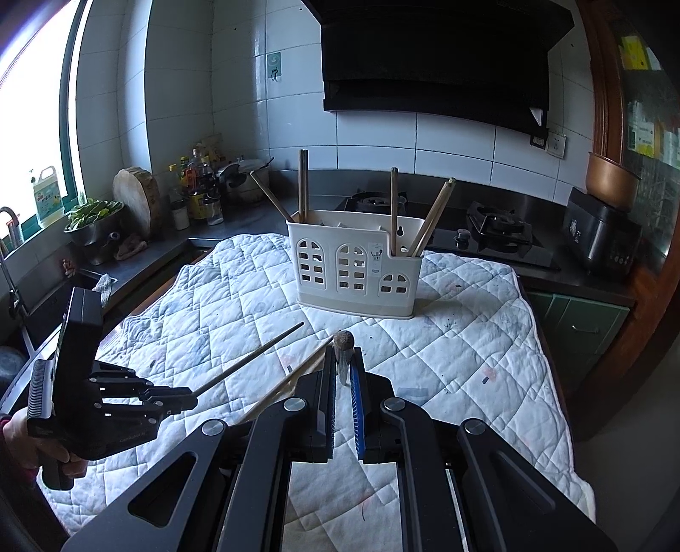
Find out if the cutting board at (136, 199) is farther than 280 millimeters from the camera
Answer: Yes
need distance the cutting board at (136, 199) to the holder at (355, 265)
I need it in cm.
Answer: 85 centimeters
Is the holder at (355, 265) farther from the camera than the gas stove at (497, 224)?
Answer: No
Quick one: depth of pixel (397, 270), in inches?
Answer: 14 inches
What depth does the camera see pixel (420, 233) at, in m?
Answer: 0.30 meters
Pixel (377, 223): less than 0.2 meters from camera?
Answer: No
